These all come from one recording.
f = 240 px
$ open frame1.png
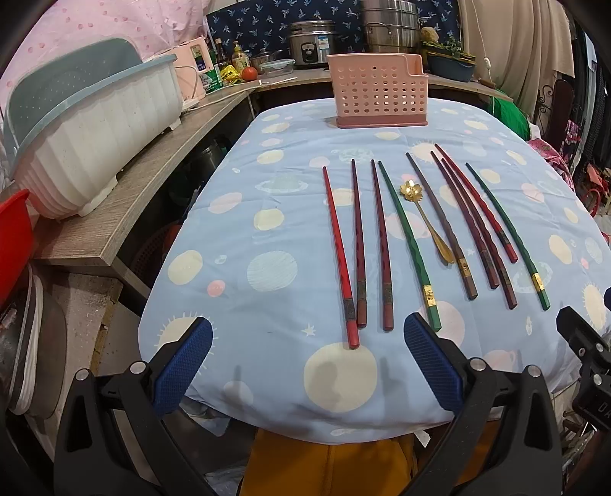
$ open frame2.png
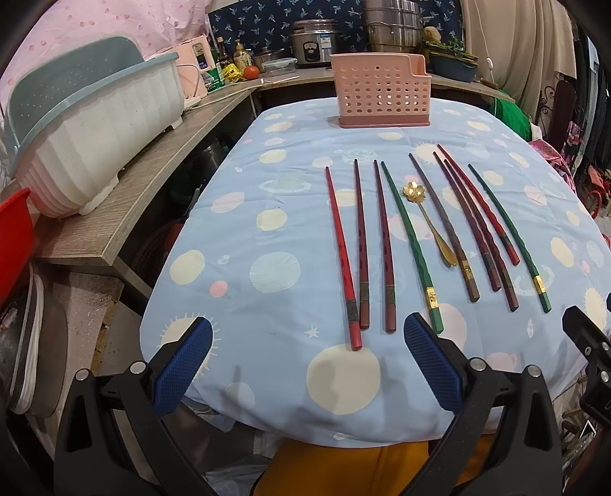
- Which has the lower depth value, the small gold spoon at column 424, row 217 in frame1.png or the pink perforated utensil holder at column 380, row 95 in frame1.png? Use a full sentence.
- Of the small gold spoon at column 424, row 217 in frame1.png and the pink perforated utensil holder at column 380, row 95 in frame1.png, the lower depth value goes to the small gold spoon.
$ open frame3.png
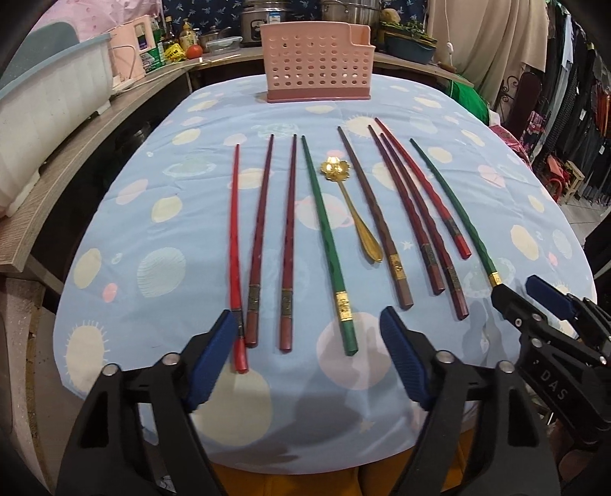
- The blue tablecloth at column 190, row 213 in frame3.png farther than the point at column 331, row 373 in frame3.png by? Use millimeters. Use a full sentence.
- The front-to-back separation from the point at column 331, row 373 in frame3.png back to the blue tablecloth at column 190, row 213 in frame3.png is 72 mm.
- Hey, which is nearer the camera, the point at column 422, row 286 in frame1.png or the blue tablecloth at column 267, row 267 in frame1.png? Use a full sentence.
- Between the point at column 422, row 286 in frame1.png and the blue tablecloth at column 267, row 267 in frame1.png, the one closer to the camera is the point at column 422, row 286 in frame1.png.
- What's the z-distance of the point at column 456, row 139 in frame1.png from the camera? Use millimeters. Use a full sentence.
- Relative to the camera, the point at column 456, row 139 in frame1.png sits at a depth of 326 mm.
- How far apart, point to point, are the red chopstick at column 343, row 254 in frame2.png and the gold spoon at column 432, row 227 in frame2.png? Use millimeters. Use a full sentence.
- Measured in 3D, the distance from the red chopstick at column 343, row 254 in frame2.png to the gold spoon at column 432, row 227 in frame2.png is 100 mm.
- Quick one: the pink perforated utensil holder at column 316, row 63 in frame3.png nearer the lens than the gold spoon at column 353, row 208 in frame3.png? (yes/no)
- No
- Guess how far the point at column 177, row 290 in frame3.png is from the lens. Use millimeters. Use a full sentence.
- Relative to the camera, the point at column 177, row 290 in frame3.png sits at a depth of 150 mm.
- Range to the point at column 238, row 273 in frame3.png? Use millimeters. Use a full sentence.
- The point at column 238, row 273 in frame3.png is at a depth of 156 mm.
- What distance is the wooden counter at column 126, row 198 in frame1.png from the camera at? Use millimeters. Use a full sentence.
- The camera sees the wooden counter at column 126, row 198 in frame1.png at a depth of 242 mm.
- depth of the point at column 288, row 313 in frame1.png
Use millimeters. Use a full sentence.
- The estimated depth of the point at column 288, row 313 in frame1.png from the camera is 186 mm.
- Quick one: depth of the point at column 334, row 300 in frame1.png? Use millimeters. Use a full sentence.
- The distance between the camera and the point at column 334, row 300 in frame1.png comes out to 186 mm.
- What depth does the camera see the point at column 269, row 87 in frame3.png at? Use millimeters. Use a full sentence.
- Along the camera's viewing axis, the point at column 269, row 87 in frame3.png is 323 mm out.
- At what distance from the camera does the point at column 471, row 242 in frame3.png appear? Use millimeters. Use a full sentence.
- Relative to the camera, the point at column 471, row 242 in frame3.png sits at a depth of 171 mm.
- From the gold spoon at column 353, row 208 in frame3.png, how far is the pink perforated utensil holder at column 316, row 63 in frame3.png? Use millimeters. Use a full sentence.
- The segment joining the gold spoon at column 353, row 208 in frame3.png and the pink perforated utensil holder at column 316, row 63 in frame3.png has a length of 278 mm.
